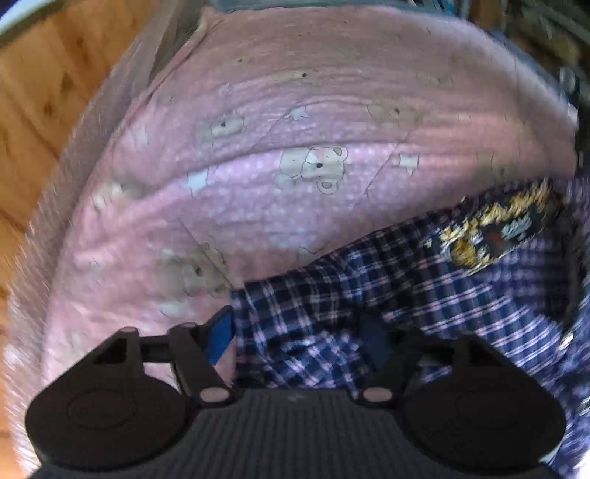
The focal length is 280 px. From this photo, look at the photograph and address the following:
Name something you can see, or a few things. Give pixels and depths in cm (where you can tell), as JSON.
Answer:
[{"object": "shirt", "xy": [369, 295], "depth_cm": 15.4}, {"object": "bedspread", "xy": [259, 185], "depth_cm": 20.4}, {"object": "label", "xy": [490, 228]}]

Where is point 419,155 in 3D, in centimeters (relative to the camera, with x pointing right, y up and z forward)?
(10.0, 7.7, 20.3)

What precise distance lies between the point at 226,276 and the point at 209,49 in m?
0.389

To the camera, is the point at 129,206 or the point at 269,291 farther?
the point at 129,206

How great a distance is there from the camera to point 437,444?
39 millimetres

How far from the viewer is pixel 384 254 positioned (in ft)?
0.523

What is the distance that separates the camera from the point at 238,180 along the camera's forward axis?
20.6cm

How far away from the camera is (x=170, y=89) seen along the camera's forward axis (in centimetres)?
28.9

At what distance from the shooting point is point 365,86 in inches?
9.92

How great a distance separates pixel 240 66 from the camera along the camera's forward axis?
29.5 cm

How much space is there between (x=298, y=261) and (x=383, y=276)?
54mm

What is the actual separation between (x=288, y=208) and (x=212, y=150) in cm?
9.9

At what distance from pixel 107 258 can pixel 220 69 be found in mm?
276

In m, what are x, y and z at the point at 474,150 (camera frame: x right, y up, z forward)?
(0.163, 0.092, 0.206)

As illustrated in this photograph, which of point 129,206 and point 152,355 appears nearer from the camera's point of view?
point 152,355

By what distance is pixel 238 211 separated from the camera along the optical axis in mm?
197

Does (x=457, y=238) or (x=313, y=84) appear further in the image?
(x=313, y=84)

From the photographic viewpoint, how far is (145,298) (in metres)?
0.171
